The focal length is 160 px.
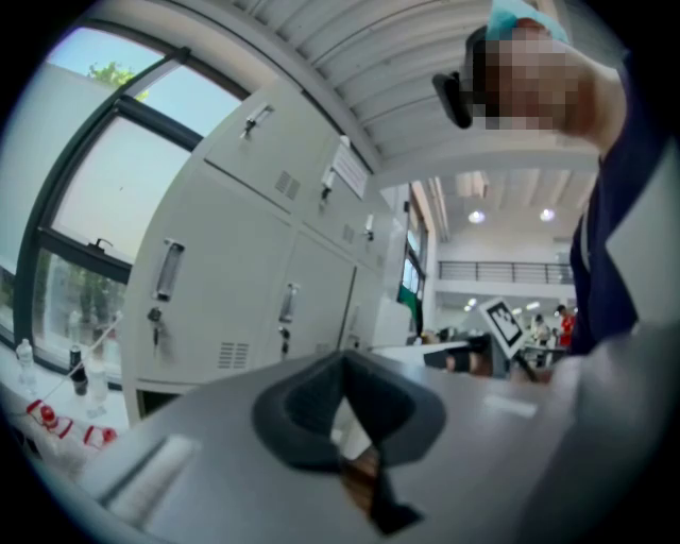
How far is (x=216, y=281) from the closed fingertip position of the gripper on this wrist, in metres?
0.301

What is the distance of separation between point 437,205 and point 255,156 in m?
5.438

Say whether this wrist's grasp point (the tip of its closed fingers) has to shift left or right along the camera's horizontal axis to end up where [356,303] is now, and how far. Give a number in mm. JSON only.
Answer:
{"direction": "right", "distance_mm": 56}

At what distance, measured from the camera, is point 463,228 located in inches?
199.34

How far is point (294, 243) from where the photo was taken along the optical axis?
416 mm

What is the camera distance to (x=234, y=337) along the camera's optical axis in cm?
29.5

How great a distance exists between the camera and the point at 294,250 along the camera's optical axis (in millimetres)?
416

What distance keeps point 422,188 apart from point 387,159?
2.903 meters

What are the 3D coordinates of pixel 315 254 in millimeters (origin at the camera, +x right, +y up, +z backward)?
(-77, 53, -472)

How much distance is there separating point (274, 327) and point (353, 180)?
24.10 inches

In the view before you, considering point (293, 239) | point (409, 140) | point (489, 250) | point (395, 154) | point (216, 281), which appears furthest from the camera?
point (489, 250)

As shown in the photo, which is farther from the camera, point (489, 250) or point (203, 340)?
point (489, 250)

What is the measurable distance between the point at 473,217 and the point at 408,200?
371.6 cm

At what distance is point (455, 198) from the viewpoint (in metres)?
4.064

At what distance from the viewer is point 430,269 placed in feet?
16.320

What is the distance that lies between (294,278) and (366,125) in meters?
1.701

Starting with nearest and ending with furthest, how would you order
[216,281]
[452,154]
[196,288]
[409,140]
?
[196,288]
[216,281]
[452,154]
[409,140]

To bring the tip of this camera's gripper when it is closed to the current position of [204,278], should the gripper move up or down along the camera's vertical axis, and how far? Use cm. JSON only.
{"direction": "up", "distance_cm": 4.1}

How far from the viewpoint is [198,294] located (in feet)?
0.792

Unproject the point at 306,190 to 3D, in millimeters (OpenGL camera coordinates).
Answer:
(-100, 240, -435)

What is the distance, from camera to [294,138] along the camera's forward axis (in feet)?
1.258

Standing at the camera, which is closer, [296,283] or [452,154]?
[296,283]

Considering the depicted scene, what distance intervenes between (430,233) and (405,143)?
469.3 cm

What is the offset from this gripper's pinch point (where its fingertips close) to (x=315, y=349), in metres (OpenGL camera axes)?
(-0.090, -0.194, -0.371)

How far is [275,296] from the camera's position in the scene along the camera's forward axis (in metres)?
0.377

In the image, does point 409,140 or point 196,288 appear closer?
point 196,288

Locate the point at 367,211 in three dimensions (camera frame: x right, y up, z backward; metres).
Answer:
(0.120, 0.275, -0.698)
